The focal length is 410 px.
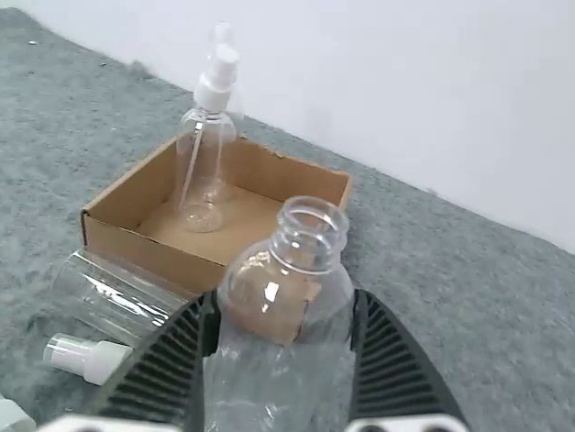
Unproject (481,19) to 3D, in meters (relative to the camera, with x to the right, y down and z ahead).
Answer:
(0.171, -0.173, 0.362)

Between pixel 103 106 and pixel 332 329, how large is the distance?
43.1cm

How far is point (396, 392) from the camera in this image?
0.281ft

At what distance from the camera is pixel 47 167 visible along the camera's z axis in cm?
36.5

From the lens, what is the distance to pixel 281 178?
36.5 cm

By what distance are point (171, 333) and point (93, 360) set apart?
0.484 feet

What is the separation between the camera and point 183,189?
327 millimetres

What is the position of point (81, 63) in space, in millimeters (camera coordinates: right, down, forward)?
(-259, -191, 529)

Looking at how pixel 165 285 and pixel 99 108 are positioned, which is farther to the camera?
pixel 99 108

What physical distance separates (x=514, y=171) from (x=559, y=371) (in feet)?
0.627

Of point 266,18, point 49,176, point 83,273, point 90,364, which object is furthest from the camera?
point 266,18

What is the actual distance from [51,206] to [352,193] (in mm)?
266

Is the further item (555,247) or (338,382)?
(555,247)

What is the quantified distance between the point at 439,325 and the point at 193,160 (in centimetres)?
22.2

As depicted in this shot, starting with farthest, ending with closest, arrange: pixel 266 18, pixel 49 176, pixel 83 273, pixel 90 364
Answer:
pixel 266 18 → pixel 49 176 → pixel 83 273 → pixel 90 364

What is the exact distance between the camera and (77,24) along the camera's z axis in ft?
1.780

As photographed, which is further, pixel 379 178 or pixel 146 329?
pixel 379 178

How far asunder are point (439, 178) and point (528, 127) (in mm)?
93

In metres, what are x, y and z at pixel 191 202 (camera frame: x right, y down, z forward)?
(-0.078, -0.011, 0.337)

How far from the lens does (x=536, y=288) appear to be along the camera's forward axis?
363 mm

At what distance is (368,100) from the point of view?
43.1 cm

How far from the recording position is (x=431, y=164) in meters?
0.432

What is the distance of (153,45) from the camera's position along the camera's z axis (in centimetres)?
50.9
